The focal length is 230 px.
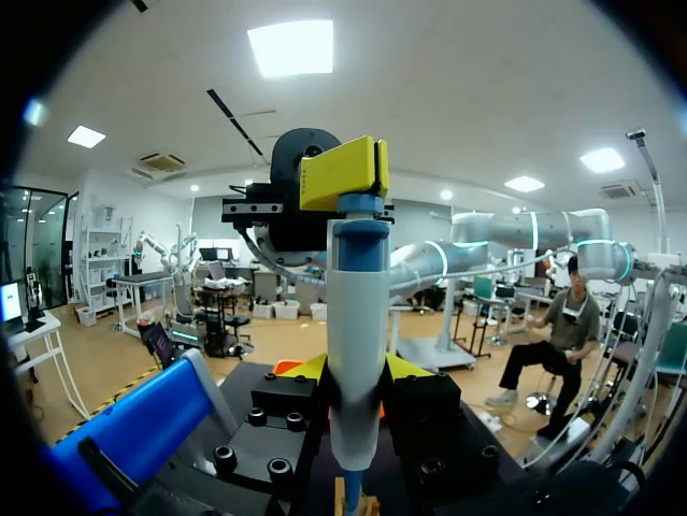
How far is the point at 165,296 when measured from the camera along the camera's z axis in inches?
122.50

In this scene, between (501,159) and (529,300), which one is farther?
(529,300)

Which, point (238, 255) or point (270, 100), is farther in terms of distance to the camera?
point (238, 255)

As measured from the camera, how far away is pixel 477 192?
4.07m

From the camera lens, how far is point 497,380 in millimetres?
1660

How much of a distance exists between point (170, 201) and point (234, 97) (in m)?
4.26

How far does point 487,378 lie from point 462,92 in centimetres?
274.4

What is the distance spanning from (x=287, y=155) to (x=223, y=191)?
18.983 feet

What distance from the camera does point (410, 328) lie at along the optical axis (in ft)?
11.35

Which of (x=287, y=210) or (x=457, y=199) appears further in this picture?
(x=457, y=199)

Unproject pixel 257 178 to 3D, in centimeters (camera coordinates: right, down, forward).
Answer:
(-171.4, -158.0, 413.3)

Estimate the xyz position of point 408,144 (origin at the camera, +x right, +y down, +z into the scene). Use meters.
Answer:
(0.853, -1.550, 2.742)

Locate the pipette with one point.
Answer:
(354, 313)

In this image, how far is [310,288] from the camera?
12.864 ft

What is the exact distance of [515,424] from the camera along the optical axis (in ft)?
3.18

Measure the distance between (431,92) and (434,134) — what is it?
847 mm

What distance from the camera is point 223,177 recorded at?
3834 millimetres

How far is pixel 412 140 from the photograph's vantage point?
8.528 ft
